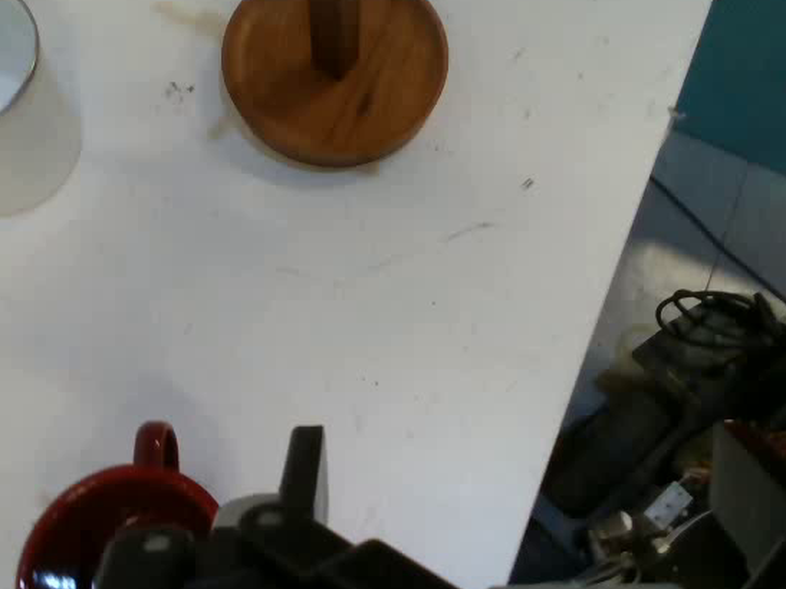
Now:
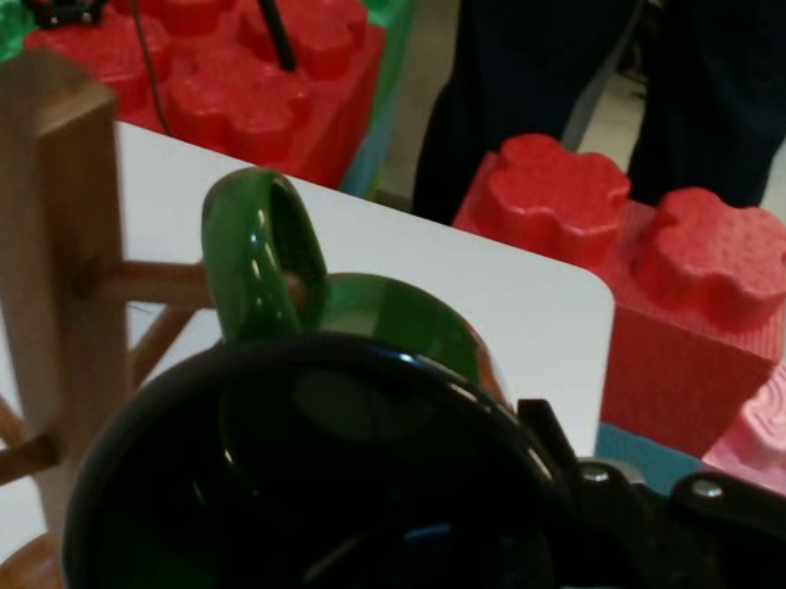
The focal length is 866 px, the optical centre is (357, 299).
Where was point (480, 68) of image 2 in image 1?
out of view
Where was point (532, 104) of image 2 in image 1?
out of view
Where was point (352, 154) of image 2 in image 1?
out of view
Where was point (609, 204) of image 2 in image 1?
out of view
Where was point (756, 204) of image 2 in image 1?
out of view
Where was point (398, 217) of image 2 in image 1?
out of view
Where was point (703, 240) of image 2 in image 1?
out of view
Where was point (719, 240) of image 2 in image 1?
out of view
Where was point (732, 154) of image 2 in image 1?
out of view
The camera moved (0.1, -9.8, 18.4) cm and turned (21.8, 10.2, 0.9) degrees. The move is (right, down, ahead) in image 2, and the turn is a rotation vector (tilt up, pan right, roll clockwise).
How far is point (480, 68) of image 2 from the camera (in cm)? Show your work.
In image 1: out of view, so can't triangulate
Depth: about 92.7 cm
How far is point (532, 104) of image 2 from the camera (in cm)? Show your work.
In image 1: out of view, so can't triangulate
Depth: about 94.8 cm
